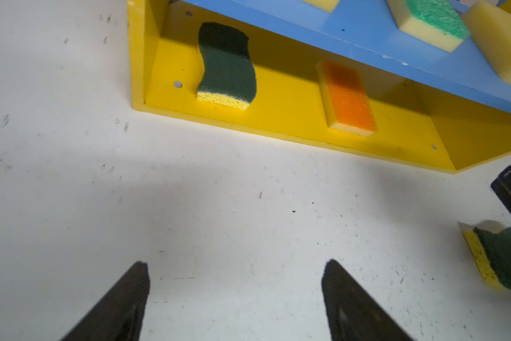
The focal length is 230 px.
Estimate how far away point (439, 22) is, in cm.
21.9
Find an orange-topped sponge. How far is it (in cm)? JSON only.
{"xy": [349, 114], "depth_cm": 32.6}
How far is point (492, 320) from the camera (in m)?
0.283
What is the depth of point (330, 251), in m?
0.254
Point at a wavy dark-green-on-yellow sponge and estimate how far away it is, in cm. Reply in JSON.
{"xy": [227, 86], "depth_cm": 26.9}
